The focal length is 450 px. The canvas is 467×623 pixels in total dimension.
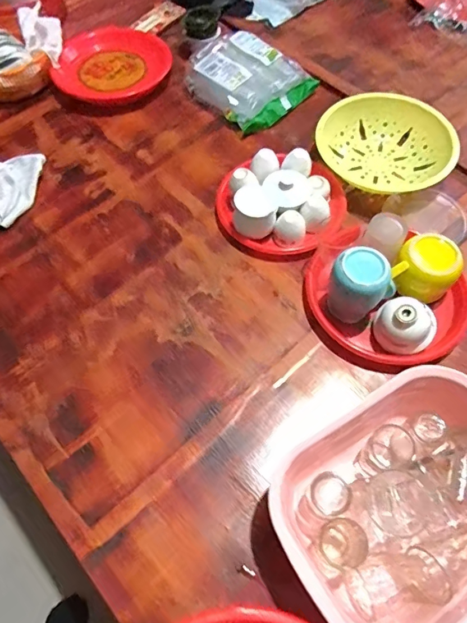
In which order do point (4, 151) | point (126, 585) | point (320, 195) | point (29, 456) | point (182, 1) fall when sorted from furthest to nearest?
point (182, 1), point (4, 151), point (320, 195), point (29, 456), point (126, 585)

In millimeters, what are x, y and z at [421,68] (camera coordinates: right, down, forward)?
(416, -540, 995)

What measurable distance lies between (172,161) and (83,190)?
0.184 m

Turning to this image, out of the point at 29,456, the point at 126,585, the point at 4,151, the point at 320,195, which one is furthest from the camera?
the point at 4,151

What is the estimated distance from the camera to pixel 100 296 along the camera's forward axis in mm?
755

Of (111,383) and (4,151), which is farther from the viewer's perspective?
(4,151)

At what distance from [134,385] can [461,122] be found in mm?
813

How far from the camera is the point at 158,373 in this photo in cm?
68.6

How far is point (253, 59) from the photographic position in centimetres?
94.0

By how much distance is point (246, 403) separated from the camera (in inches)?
25.75

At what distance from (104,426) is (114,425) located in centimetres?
1.5

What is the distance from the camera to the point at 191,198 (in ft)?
2.840

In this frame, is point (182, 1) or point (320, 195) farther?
point (182, 1)

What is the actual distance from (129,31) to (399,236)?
859mm

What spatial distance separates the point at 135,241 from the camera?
0.807m

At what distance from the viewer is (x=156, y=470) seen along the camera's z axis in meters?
0.619

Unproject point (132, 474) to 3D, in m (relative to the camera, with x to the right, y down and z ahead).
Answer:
(-0.139, 0.225, 0.618)

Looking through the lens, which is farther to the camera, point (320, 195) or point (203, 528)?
point (320, 195)

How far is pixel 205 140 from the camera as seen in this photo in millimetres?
930

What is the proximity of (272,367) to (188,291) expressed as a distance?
0.192 m

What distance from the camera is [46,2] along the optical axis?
1025mm

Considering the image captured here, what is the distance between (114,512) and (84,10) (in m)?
1.240

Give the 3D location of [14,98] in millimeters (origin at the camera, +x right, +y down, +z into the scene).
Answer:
(-484, -470, 991)
